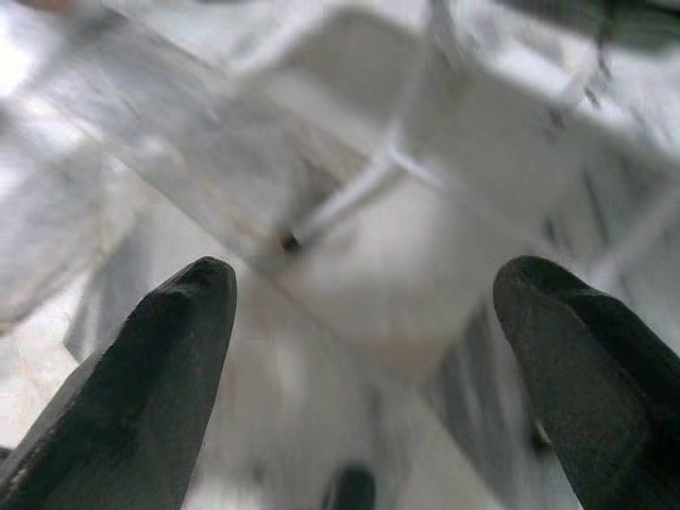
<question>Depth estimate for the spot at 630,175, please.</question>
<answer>It's 79.4 centimeters away.</answer>
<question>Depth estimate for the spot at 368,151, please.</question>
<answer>It's 85.6 centimeters away.</answer>
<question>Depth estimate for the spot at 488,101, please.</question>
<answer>It's 86.4 centimeters away.</answer>
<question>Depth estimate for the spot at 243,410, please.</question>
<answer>It's 66.4 centimeters away.</answer>
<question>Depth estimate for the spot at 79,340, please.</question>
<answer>It's 75.9 centimeters away.</answer>
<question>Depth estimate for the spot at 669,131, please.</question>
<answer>It's 81.0 centimeters away.</answer>
